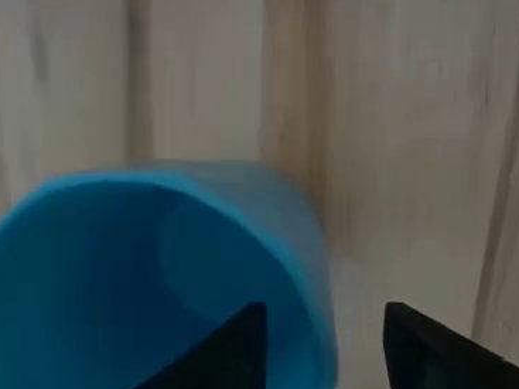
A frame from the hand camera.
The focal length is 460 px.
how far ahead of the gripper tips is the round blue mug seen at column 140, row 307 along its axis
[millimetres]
approximately 54 mm
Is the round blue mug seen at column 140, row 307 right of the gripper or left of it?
left
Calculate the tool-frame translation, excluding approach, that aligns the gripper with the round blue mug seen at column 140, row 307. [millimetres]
left: 66 mm, down: 23 mm
